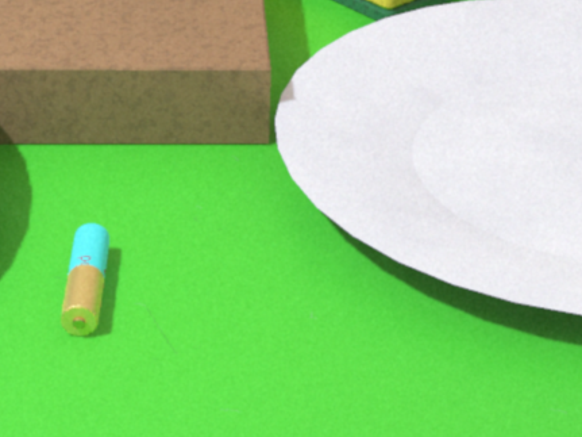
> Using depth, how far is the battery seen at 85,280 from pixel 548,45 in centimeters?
23
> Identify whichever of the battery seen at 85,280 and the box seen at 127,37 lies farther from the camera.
box
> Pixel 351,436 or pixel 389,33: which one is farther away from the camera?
pixel 389,33
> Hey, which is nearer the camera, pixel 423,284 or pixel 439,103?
pixel 423,284
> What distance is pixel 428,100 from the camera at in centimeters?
62
